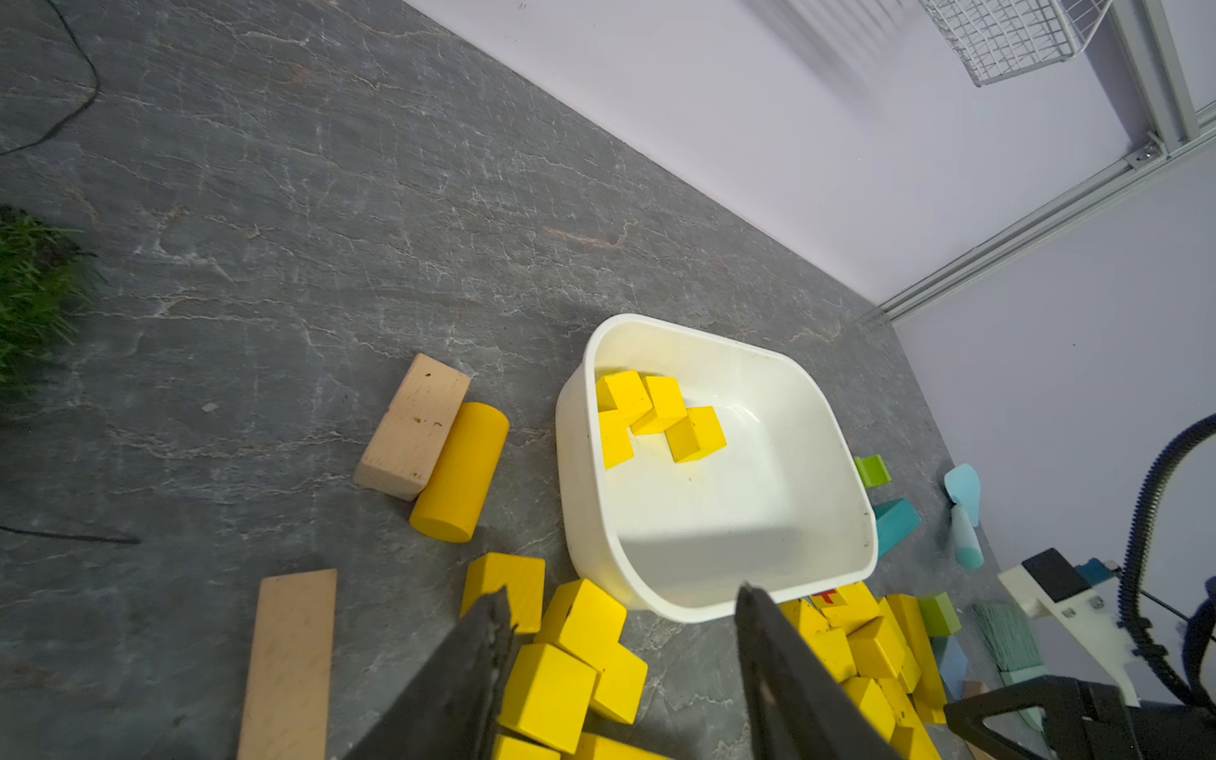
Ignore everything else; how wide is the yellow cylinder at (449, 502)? 0.03 metres.
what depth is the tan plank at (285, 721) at 0.15 metres.
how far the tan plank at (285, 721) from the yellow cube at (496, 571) 0.08 metres.
